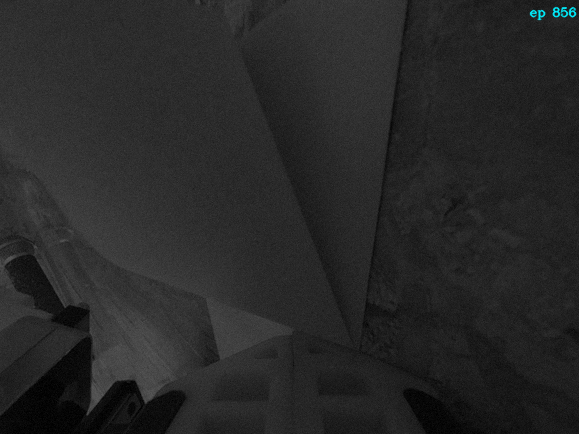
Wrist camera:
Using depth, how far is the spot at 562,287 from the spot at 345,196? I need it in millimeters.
about 34 millimetres

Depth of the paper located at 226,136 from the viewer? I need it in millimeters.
about 61 millimetres

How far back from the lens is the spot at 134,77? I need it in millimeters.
about 55 millimetres

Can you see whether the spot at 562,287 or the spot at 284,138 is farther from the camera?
the spot at 284,138

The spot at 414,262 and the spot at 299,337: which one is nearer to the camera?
the spot at 414,262

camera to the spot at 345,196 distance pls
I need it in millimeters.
about 64 millimetres

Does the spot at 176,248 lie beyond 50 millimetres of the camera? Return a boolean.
true

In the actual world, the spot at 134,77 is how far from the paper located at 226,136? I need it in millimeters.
about 17 millimetres

